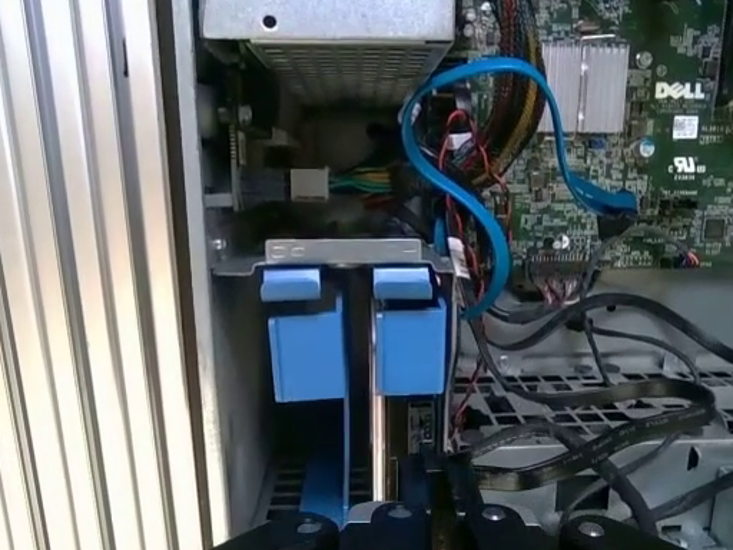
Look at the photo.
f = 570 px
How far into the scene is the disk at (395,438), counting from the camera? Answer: 178 mm
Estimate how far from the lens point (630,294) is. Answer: 317 mm
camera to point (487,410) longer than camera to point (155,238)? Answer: no
